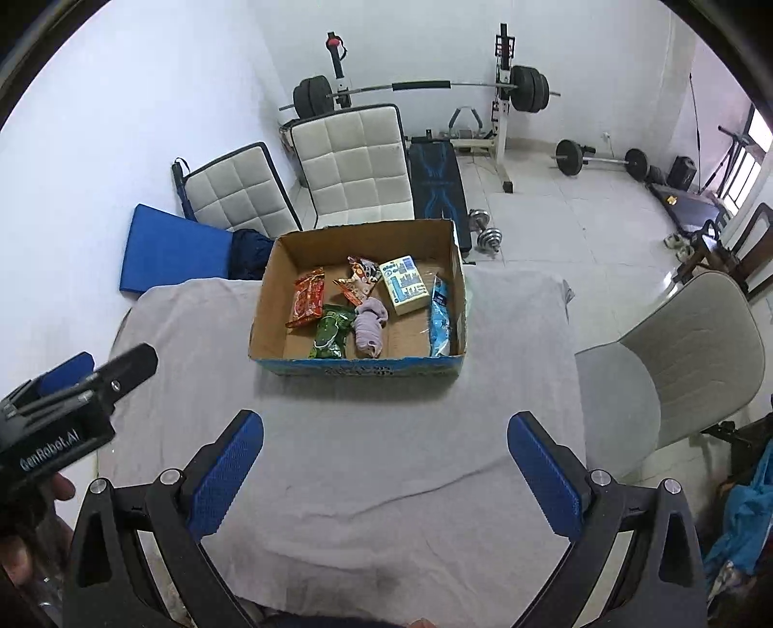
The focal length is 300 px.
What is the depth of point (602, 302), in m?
1.186
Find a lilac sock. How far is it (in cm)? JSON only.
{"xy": [370, 324], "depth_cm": 50.4}
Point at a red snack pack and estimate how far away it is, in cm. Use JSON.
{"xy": [307, 305], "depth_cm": 54.4}
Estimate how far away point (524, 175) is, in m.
1.662
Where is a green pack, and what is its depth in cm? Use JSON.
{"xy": [331, 333], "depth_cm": 50.2}
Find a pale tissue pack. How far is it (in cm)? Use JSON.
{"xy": [405, 285], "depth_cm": 51.5}
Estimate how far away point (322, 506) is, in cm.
40.1
